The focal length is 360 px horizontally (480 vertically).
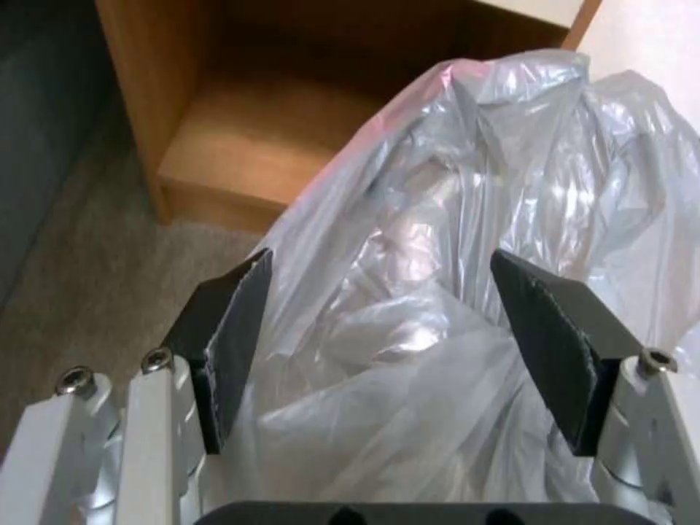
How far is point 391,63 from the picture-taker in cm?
57.5

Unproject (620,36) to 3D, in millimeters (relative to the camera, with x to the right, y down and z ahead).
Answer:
(450, -282, 583)

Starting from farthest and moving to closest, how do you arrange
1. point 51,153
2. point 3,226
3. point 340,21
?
point 340,21
point 51,153
point 3,226

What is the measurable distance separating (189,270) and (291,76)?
0.255 m

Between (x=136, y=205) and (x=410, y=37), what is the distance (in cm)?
44.4

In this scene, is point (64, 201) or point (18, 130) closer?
point (18, 130)

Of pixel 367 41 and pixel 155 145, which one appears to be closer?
pixel 155 145

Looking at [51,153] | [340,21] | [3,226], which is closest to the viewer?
[3,226]

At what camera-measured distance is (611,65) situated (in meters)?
0.614

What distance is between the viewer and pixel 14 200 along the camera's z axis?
37.6 cm

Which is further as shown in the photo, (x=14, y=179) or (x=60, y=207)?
(x=60, y=207)

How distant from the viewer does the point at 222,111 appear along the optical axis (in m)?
0.467

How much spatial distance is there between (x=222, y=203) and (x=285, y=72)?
18.8cm

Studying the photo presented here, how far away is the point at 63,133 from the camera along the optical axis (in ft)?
1.431

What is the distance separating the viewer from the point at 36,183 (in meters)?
0.405

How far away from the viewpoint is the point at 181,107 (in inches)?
17.55

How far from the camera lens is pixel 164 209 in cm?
44.0

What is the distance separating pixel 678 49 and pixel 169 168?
0.804 metres

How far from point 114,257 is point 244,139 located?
0.191 metres

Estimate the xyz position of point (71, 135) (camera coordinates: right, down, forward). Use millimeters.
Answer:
(-359, -123, 452)

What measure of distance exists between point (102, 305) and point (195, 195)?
14.0cm

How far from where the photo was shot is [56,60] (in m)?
0.405

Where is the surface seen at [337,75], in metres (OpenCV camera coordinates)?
(-0.020, -0.214, 0.538)
